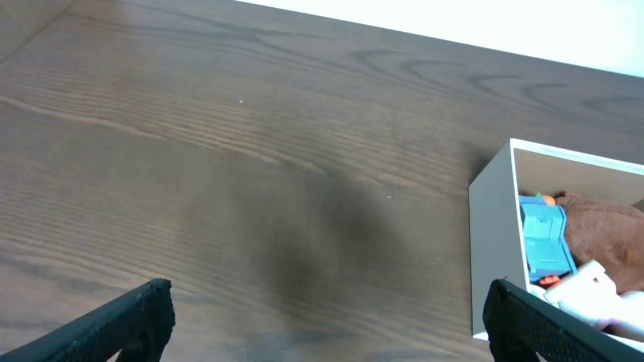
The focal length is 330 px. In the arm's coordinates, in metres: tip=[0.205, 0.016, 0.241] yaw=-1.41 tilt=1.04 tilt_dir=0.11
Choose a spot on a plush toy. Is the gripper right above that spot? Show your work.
Plush toy: pixel (605, 226)
Spot straight below the gripper: below the picture
Error right in the picture ≈ 0.294 m
Error up in the picture ≈ 0.116 m
Picture right, in the arm's axes = (cos(yaw), sin(yaw)) = (cos(-1.41), sin(-1.41)) = (0.160, -0.987)
Picture up, in the arm's axes = (-sin(yaw), cos(yaw)) = (0.987, 0.160)
Move = error right * picture right + error up * picture up = 0.294 * (0.160, -0.987) + 0.116 * (0.987, 0.160) = (0.162, -0.272) m
Target = tip + move = (0.205, 0.016) + (0.162, -0.272) = (0.367, -0.256) m
Length of the move = sqrt(0.162^2 + (-0.272)^2) = 0.317 m
Lined up (within 0.02 m)? 0.317 >= 0.02, so no
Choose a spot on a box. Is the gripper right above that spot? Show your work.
Box: pixel (533, 167)
Spot straight below the gripper: below the picture
Error right in the picture ≈ 0.252 m
Error up in the picture ≈ 0.190 m
Picture right, in the arm's axes = (cos(yaw), sin(yaw)) = (cos(-1.41), sin(-1.41)) = (0.160, -0.987)
Picture up, in the arm's axes = (-sin(yaw), cos(yaw)) = (0.987, 0.160)
Move = error right * picture right + error up * picture up = 0.252 * (0.160, -0.987) + 0.190 * (0.987, 0.160) = (0.228, -0.218) m
Target = tip + move = (0.205, 0.016) + (0.228, -0.218) = (0.433, -0.202) m
Length of the move = sqrt(0.228^2 + (-0.218)^2) = 0.315 m
Lined up (within 0.02 m)? 0.315 >= 0.02, so no
